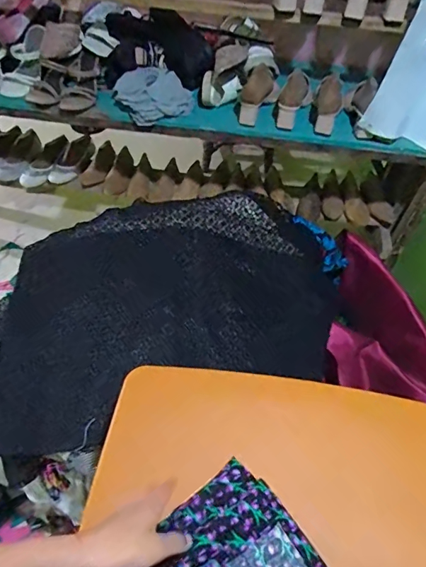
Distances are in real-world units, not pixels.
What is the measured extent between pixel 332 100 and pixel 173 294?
710 mm

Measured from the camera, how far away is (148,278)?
0.831 m

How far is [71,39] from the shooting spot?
1.220m

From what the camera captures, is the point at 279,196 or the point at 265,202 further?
the point at 279,196

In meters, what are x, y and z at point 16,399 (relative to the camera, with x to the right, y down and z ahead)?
(-0.352, 0.207, 0.801)

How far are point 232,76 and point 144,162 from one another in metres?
0.557

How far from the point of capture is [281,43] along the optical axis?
4.848 feet

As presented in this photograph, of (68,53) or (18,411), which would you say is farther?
(68,53)

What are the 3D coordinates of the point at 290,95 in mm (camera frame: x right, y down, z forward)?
(213, -518, 1232)

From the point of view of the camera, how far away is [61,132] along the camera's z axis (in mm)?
1687

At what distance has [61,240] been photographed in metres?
0.930

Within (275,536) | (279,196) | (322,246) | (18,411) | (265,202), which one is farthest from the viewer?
(279,196)

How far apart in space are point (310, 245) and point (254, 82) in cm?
44.1

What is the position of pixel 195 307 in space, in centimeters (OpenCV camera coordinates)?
(-3.1, 4.2, 80.1)

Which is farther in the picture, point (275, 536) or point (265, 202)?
point (265, 202)

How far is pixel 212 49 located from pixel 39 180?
0.730 meters

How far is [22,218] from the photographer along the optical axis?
5.991 feet

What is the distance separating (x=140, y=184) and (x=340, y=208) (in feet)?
2.387

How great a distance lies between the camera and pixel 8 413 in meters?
0.783

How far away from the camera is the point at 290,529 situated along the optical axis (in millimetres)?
474

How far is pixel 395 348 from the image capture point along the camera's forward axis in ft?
3.908

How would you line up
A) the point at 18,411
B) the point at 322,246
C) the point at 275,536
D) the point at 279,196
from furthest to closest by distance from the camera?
the point at 279,196 → the point at 322,246 → the point at 18,411 → the point at 275,536

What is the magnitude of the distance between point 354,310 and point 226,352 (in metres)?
0.642
